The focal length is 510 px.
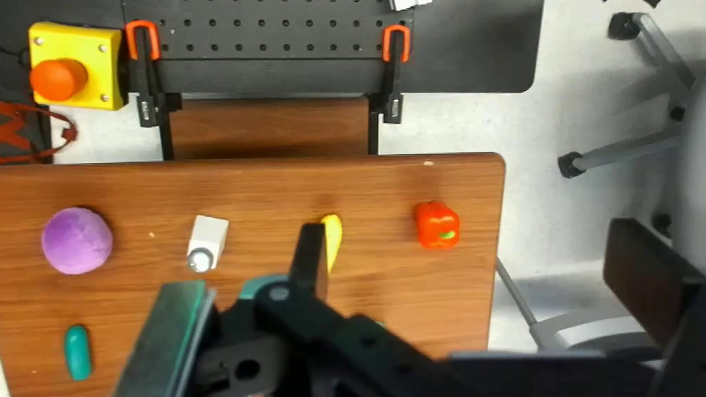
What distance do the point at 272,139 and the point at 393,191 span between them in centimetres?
63.4

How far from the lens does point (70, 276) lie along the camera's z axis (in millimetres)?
583

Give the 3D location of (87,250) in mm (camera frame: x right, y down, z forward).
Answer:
(-261, 50, 521)

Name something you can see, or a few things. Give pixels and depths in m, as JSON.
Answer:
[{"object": "salt shaker", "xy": [206, 241], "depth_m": 0.527}]

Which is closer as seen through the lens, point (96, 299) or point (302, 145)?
point (96, 299)

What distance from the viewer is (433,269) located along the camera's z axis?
624 millimetres

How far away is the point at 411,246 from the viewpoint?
61.0 centimetres

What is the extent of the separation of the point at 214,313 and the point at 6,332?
618 mm

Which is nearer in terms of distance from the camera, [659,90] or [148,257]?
[148,257]

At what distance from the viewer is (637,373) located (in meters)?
0.091

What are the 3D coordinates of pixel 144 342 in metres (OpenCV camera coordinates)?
(-0.039, 0.027, 0.100)

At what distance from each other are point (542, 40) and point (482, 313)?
0.777 metres

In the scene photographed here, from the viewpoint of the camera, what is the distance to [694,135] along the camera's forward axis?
82.0cm

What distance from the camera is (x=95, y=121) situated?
123.6cm

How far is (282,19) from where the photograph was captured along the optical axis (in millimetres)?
532

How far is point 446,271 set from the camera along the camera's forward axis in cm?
62.6

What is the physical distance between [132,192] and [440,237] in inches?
13.06

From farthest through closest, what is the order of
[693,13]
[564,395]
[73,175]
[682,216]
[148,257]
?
[693,13], [682,216], [148,257], [73,175], [564,395]
